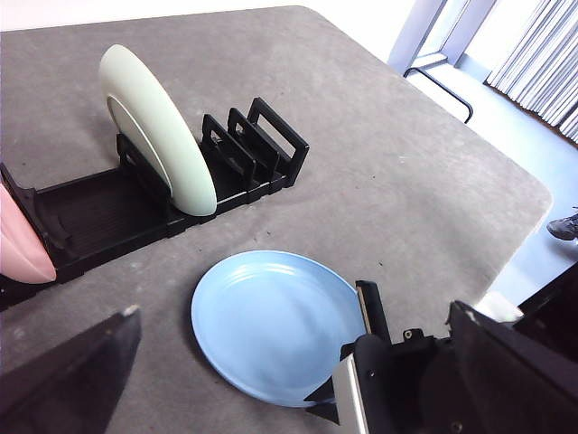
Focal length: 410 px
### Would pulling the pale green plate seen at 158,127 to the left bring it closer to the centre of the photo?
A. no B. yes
A

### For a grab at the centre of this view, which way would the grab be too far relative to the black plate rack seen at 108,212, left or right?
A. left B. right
B

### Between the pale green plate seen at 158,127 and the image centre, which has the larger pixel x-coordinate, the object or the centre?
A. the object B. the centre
B

